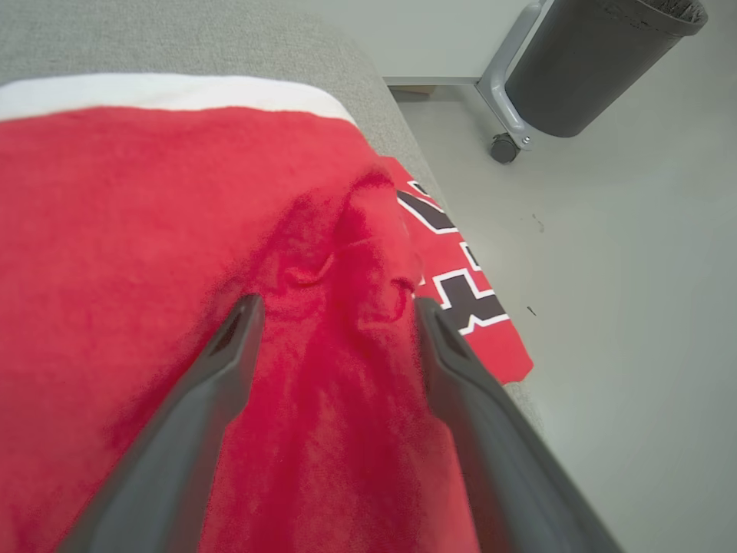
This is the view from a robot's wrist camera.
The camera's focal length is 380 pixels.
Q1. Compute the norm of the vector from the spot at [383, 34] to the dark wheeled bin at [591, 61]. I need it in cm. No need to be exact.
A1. Just about 46 cm.

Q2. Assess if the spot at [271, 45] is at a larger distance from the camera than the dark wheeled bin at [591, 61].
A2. nope

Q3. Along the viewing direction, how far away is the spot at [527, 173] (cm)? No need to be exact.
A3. Approximately 93 cm.

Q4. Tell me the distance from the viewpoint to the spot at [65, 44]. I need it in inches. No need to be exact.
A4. Roughly 7 in.

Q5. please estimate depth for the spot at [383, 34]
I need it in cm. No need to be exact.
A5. Estimated at 68 cm.

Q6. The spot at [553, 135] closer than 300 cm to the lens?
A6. yep

